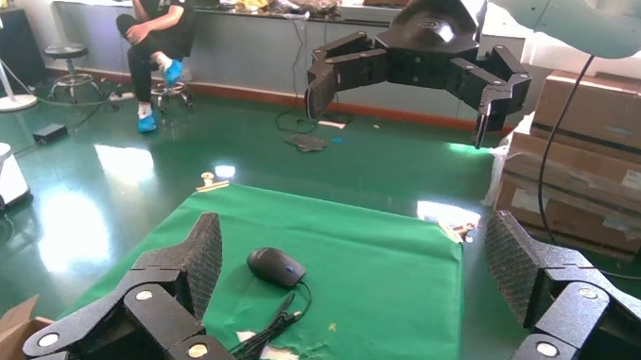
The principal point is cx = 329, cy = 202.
Hey, could you tell me where the black mouse sits relative to the gripper camera? Give me x, y, z in m, with the axes defined as x right, y down, z forward.
(-0.099, 0.105, 0.704)
